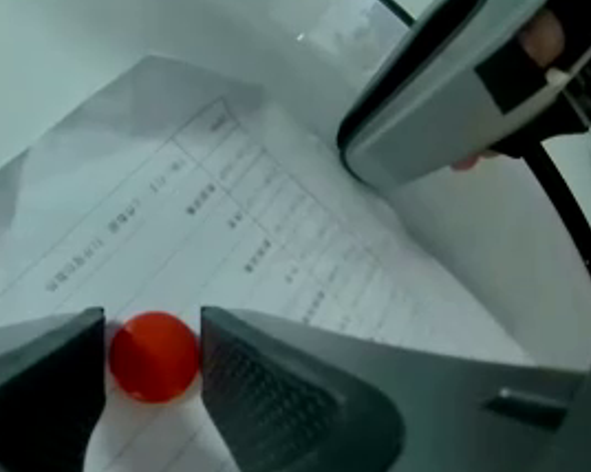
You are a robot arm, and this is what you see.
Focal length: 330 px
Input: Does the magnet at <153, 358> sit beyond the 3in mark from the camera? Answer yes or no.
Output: Yes.
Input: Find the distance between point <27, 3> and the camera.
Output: The depth is 9.6cm.
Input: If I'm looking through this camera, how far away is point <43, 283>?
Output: Maybe 9.0cm.
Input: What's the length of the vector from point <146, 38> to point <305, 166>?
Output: Looks like 10.1cm.
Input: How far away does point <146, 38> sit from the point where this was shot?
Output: Its depth is about 13.0cm.
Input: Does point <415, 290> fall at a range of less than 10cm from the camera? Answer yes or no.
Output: No.
